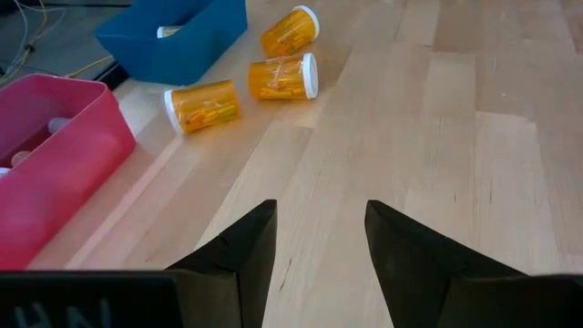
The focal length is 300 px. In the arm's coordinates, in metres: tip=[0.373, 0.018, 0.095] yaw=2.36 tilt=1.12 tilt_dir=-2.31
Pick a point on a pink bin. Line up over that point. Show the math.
Pink bin: at (47, 186)
Spot straight below the gripper: (327, 314)
Gap right in the picture ≈ -0.215 m
Gap up in the picture ≈ 0.091 m
Picture right, in the arm's axes = (cos(yaw), sin(yaw)) = (cos(2.36), sin(2.36)) = (-0.710, 0.704)
Picture up, in the arm's axes = (-sin(yaw), cos(yaw)) = (-0.704, -0.710)
Move = gap right × picture right + gap up × picture up = -0.215 × (-0.710, 0.704) + 0.091 × (-0.704, -0.710) = (0.089, -0.216) m
New position = tip + move = (0.373, 0.018) + (0.089, -0.216) = (0.462, -0.198) m
Length of the move = √(0.089² + (-0.216)²) = 0.234 m
Already lined up (within 0.02 m)? 0.234 ≥ 0.02, so no
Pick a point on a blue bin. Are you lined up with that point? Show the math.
Blue bin: at (170, 60)
Spot straight below the gripper: (327, 314)
Gap right in the picture ≈ -0.164 m
Gap up in the picture ≈ 0.274 m
Picture right, in the arm's axes = (cos(yaw), sin(yaw)) = (cos(2.36), sin(2.36)) = (-0.710, 0.704)
Picture up, in the arm's axes = (-sin(yaw), cos(yaw)) = (-0.704, -0.710)
Move = gap right × picture right + gap up × picture up = -0.164 × (-0.710, 0.704) + 0.274 × (-0.704, -0.710) = (-0.076, -0.310) m
New position = tip + move = (0.373, 0.018) + (-0.076, -0.310) = (0.297, -0.292) m
Length of the move = √((-0.076)² + (-0.310)²) = 0.319 m
Lined up (within 0.02 m)? 0.319 ≥ 0.02, so no
